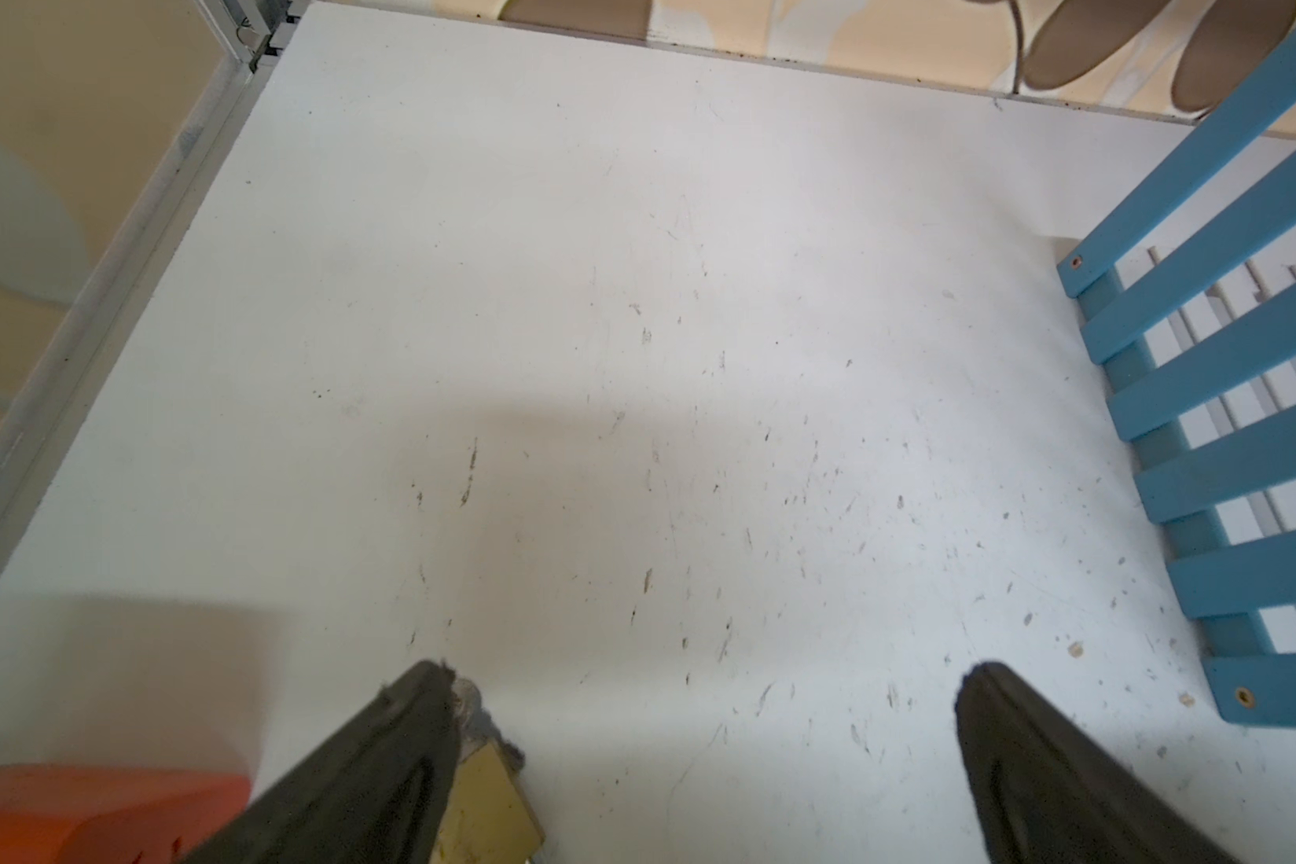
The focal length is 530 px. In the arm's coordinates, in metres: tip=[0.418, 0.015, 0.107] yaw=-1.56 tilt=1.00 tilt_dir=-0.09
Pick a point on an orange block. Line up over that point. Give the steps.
Orange block: pixel (129, 803)
Spot straight below the gripper: (670, 701)
Gap right in the picture ≈ -0.119 m
Gap up in the picture ≈ -0.019 m
Picture right, in the arm's axes = (cos(yaw), sin(yaw)) = (cos(-1.56), sin(-1.56)) = (0.011, -1.000)
Picture up, in the arm's axes = (-sin(yaw), cos(yaw)) = (1.000, 0.011)
Move = gap right × picture right + gap up × picture up = -0.119 × (0.011, -1.000) + (-0.019) × (1.000, 0.011) = (-0.020, 0.119) m
Goal = tip + move = (0.418, 0.015) + (-0.020, 0.119) = (0.398, 0.134) m
Length of the move = √((-0.020)² + 0.119²) = 0.121 m
Already lined up (within 0.02 m)? 0.121 ≥ 0.02, so no
